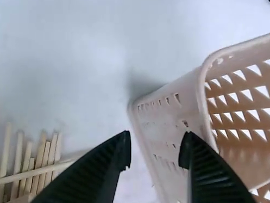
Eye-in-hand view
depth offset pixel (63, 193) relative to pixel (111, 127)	-6.6 inches
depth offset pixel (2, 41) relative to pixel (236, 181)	6.0 inches
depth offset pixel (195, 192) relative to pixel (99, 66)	-6.8 inches
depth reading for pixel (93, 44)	10.2 inches
